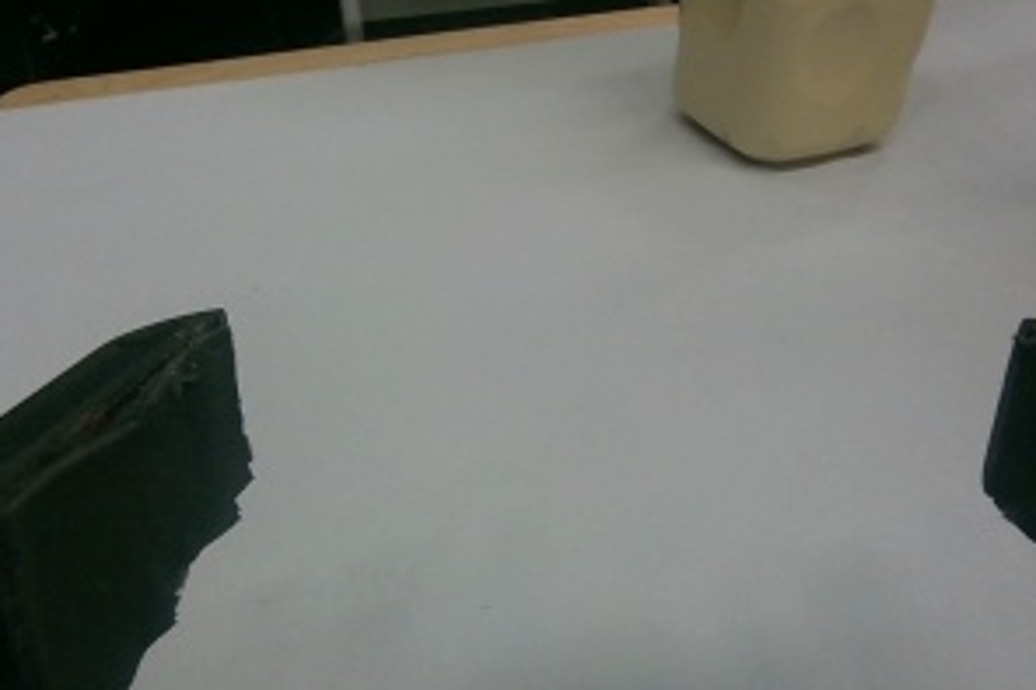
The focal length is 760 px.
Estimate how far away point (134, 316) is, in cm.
24.4
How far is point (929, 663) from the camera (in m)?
0.155
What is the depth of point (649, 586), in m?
0.169
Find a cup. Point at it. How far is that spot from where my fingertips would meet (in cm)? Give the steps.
Where the fingertips would meet: at (607, 366), depth: about 11.4 cm
Cup: at (813, 15), depth: about 28.0 cm
Forward = object depth - fingertip depth = 28.0 - 11.4 = 16.6 cm
Right of the fingertips: about 9.1 cm
Down from the fingertips: about -11.9 cm
Total distance = sqrt(forward^2 + right^2 + down^2) = sqrt(16.6^2 + 9.1^2 + (-11.9)^2) = 22.4 cm
